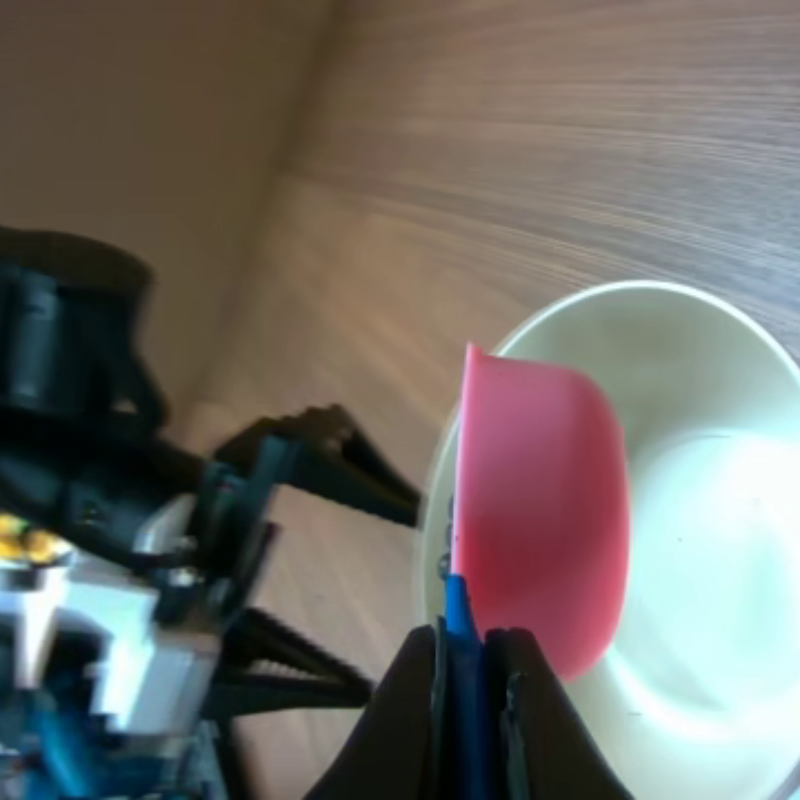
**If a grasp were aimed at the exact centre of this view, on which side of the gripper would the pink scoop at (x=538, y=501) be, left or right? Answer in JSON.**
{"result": "right"}

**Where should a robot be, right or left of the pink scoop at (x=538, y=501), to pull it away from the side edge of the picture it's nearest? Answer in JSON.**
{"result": "left"}

